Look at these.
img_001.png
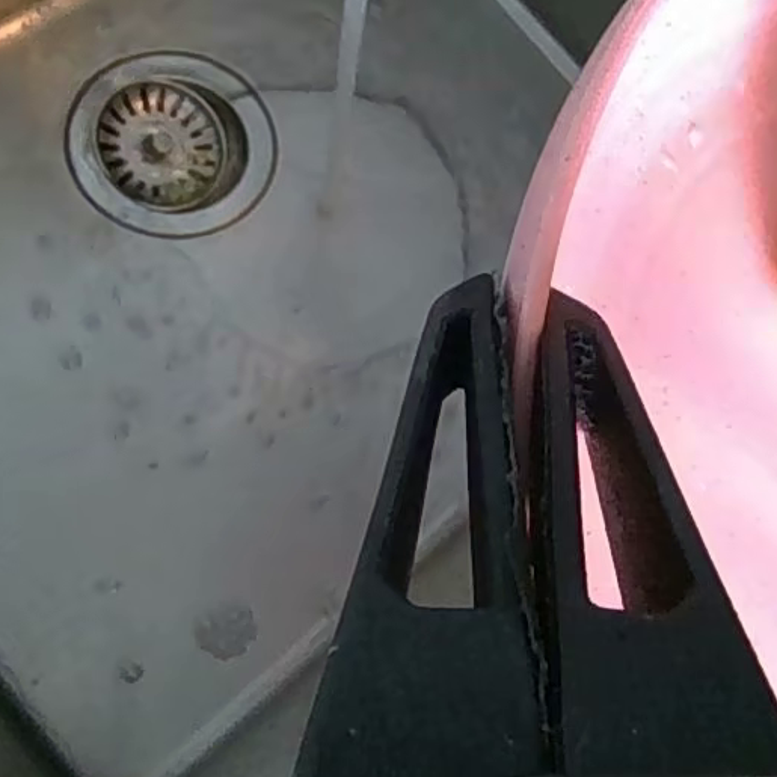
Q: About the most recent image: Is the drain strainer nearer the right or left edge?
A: left
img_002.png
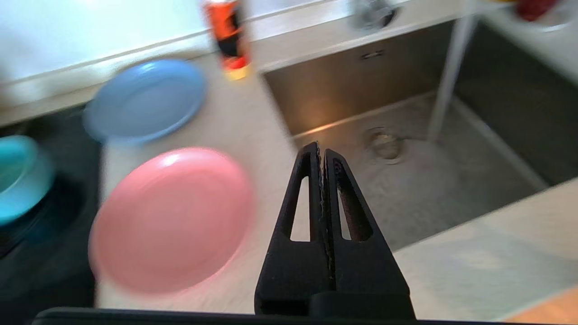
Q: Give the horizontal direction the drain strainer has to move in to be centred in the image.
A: left
